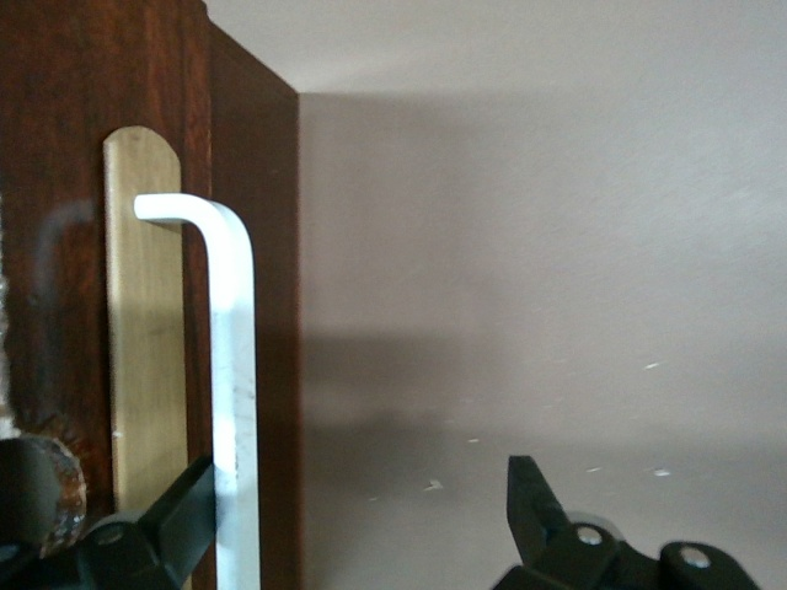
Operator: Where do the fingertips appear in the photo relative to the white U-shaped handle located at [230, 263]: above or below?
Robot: Below
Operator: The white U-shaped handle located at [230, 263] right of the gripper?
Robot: No
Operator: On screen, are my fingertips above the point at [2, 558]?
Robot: Yes
